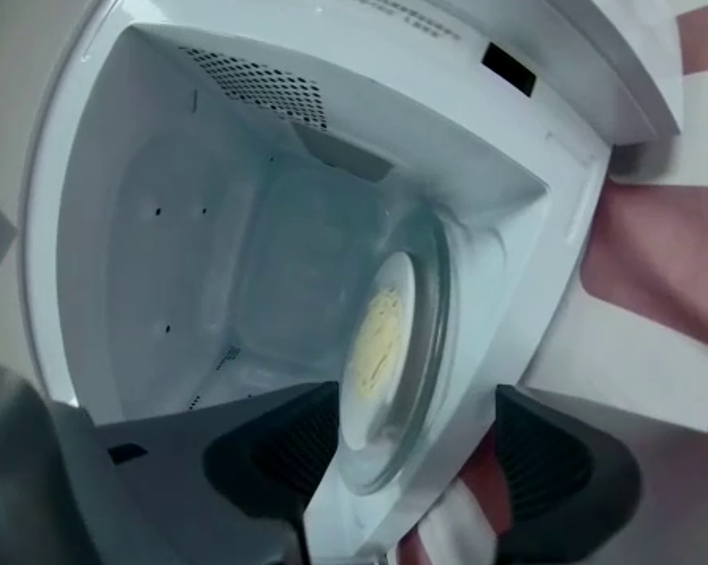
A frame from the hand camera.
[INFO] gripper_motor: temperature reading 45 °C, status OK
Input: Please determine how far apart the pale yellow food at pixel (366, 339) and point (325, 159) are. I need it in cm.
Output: Approximately 16.9 centimetres.
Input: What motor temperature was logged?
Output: The logged motor temperature was 45 °C.
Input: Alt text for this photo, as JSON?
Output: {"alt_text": "A gripper reaching toward an open white microwave with a plate of pale yellow food inside."}
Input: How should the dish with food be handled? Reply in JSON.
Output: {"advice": "Grip it by the rim, keep it level so nothing spills, and beware that it may be hot."}
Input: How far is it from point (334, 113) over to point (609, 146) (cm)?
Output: Somewhere around 12.8 centimetres.
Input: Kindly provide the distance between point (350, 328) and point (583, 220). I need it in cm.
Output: They're about 32.5 centimetres apart.
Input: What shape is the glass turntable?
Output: The glass turntable is round.
